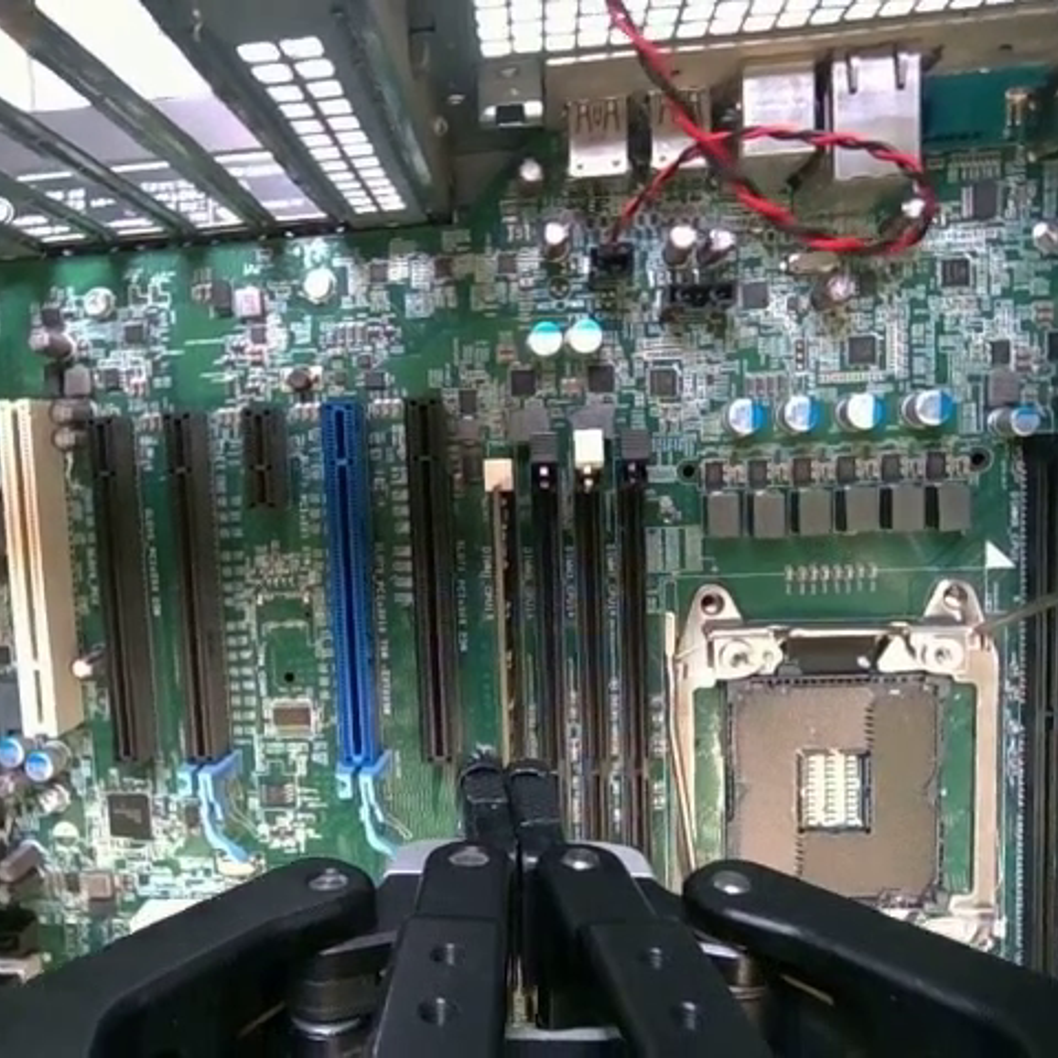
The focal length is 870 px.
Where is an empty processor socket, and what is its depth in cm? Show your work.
Pixel: (829, 752)
Edges: (684, 754), (999, 748)
Size in pixels = √((999 − 684)² + (754 − 748)²) = 315 px
Physical size ≈ 7.4 cm
Depth = focal length × physical size / size in pixels = 870 × 7.4 / 315 = 20.4 cm
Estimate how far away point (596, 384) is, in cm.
21.1
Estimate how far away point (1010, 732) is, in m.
0.205
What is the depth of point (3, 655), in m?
0.236
